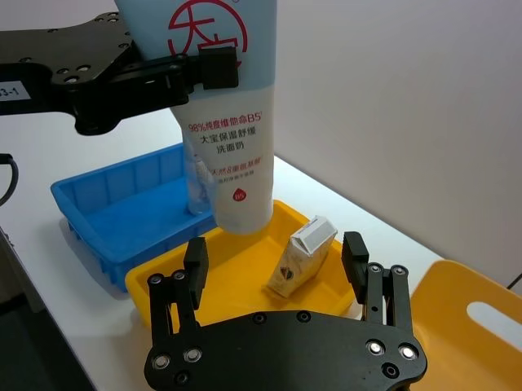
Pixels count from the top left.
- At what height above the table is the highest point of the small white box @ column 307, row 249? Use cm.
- Its top is 11.4 cm up.
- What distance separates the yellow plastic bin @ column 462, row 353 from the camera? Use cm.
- Roughly 39.7 cm.
